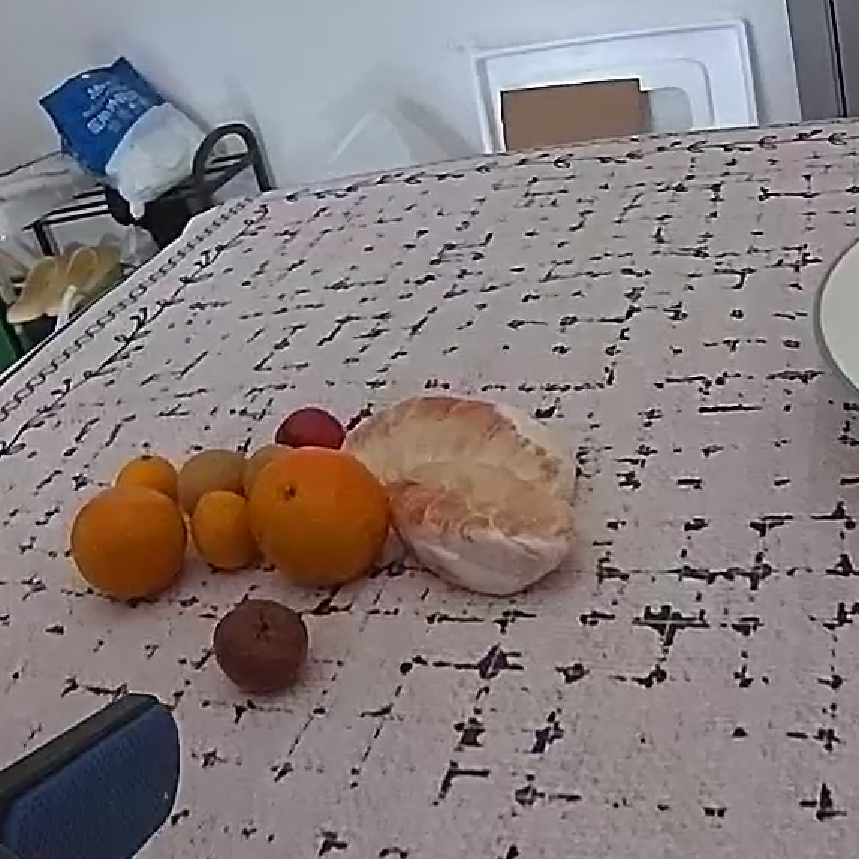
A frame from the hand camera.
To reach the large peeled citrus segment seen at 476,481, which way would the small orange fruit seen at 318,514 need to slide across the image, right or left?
Right.
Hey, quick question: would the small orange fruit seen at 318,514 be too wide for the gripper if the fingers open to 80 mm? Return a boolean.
False
